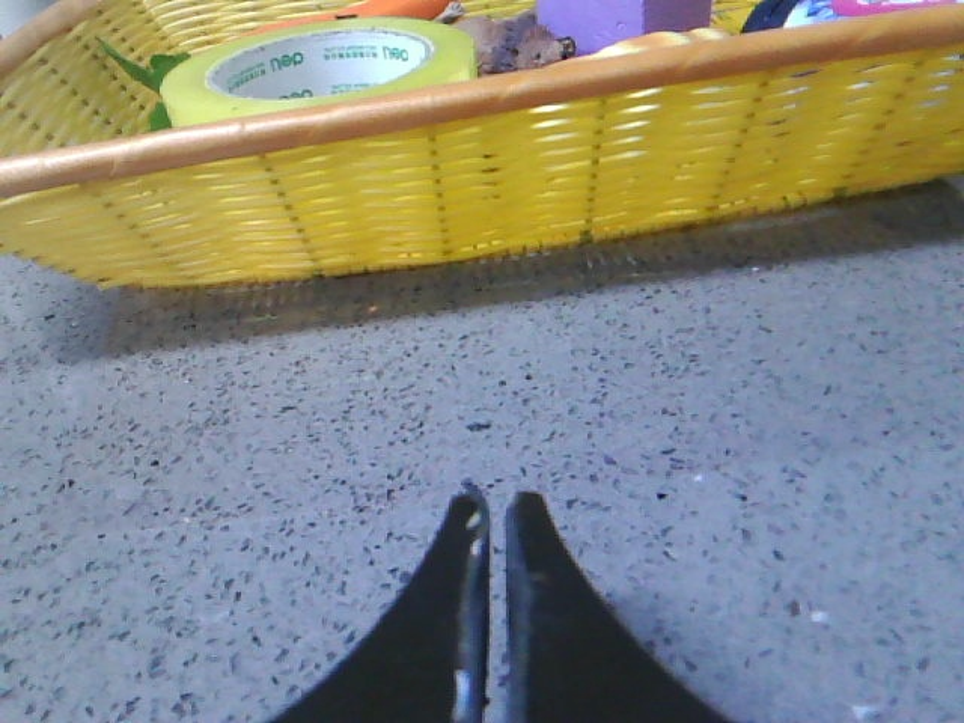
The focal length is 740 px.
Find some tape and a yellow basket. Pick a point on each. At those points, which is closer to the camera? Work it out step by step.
Tape: at (320, 68), depth: about 30.4 cm
Yellow basket: at (497, 172), depth: about 21.0 cm
Depths: 21.0 < 30.4
Closer to the camera: yellow basket
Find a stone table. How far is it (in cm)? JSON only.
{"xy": [454, 392], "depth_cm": 20.3}
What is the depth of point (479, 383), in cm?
20.6
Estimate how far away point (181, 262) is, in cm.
23.5
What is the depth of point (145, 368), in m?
0.227
